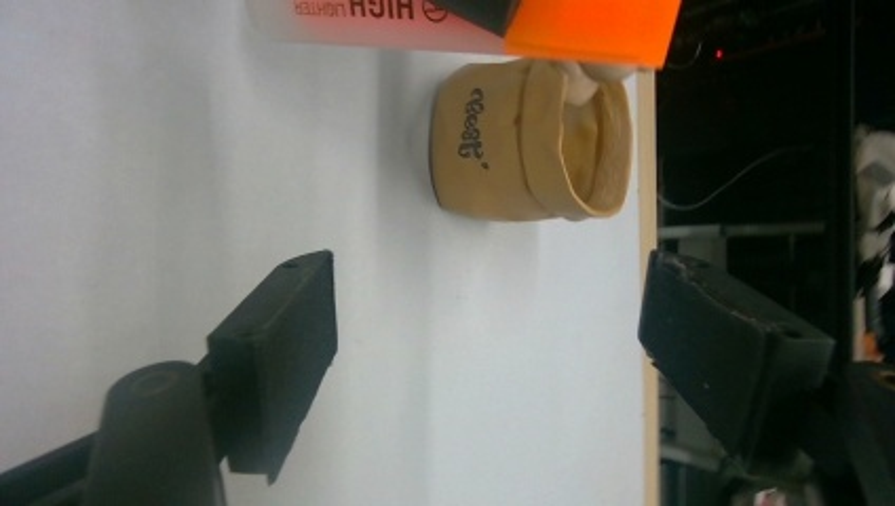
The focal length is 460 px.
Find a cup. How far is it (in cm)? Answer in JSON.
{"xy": [532, 144], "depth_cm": 18.5}
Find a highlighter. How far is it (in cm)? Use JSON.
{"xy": [475, 22], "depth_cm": 11.0}
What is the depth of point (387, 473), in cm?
20.9
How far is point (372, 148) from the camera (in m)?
0.208
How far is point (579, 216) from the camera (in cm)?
19.8
